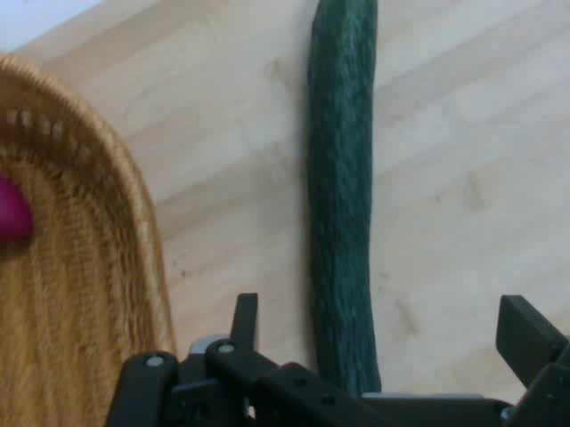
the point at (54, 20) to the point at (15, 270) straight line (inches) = 6.4
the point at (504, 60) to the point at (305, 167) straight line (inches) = 5.4
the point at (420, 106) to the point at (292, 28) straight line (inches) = 3.7
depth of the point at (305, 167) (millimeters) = 332
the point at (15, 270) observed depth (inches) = 13.1
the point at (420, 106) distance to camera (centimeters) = 33.1
